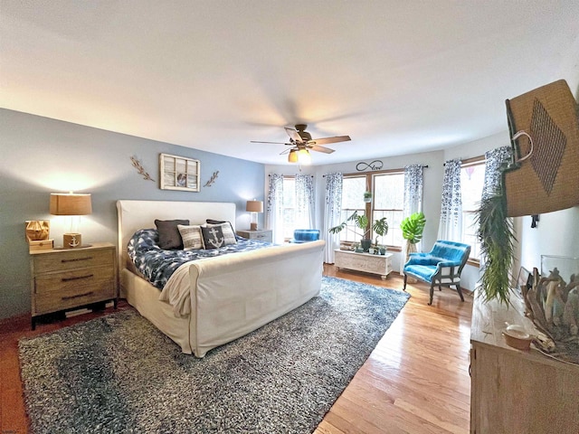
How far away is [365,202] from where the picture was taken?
5398 millimetres

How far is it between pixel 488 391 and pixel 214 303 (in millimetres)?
1954

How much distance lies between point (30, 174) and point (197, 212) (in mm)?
2138

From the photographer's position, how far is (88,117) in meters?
2.86

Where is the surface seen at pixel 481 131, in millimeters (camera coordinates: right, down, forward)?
(2708, -1204, 3301)

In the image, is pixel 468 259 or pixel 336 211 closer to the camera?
pixel 468 259

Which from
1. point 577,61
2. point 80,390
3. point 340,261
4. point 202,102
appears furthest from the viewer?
point 340,261

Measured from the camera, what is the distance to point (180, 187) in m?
4.25

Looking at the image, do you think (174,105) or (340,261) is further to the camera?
(340,261)

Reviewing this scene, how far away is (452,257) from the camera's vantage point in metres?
3.66

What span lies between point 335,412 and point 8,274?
3842 mm

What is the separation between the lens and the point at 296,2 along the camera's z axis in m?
1.20

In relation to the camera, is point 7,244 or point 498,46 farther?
point 7,244

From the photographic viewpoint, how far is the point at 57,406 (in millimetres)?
1558

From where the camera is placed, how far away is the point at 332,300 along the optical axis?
344cm

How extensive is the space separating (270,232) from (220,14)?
14.5 feet

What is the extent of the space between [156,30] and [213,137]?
2.32m

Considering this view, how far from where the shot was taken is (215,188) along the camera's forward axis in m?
4.85

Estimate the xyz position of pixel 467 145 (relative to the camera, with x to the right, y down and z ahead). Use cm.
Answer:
(295, -119, 388)

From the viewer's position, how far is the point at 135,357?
2074mm

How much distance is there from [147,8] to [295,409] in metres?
2.57

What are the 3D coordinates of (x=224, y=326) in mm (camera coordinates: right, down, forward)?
(-631, 1073, 2287)

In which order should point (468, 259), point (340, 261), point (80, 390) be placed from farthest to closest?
point (340, 261), point (468, 259), point (80, 390)
